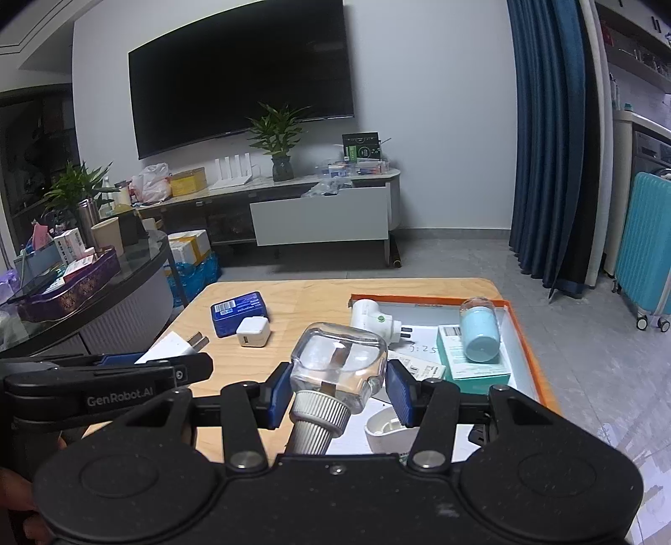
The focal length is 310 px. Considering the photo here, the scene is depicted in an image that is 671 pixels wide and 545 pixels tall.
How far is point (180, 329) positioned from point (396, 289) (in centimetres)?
38.7

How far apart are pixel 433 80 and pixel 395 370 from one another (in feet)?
5.698

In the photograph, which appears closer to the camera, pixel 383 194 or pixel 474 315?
pixel 474 315

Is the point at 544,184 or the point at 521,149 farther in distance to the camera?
the point at 521,149

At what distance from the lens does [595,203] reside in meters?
0.905

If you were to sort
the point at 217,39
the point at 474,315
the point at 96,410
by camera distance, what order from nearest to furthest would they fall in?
the point at 96,410
the point at 474,315
the point at 217,39

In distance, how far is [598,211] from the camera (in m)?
0.944

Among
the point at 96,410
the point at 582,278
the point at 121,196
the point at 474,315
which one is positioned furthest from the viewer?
the point at 121,196

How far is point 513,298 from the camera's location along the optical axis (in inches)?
46.81

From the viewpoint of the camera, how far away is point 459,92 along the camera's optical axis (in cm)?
132.4

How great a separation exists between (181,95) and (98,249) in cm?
136.8

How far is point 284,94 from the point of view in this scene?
1392mm

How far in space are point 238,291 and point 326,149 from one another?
50.91 inches

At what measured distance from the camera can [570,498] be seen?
0.036 meters

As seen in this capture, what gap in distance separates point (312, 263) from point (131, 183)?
1.153 metres

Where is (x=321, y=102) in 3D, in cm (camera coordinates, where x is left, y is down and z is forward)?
(8.9, -99.7, 140.7)

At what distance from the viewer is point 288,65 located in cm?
130.9

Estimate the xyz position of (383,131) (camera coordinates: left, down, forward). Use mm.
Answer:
(-245, -883, 1518)

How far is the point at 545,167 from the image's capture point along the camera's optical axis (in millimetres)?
1063

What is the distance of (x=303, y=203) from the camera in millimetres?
1292

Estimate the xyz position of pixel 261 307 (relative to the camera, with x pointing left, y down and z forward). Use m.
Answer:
(0.119, 0.020, 0.476)

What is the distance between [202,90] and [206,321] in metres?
1.603
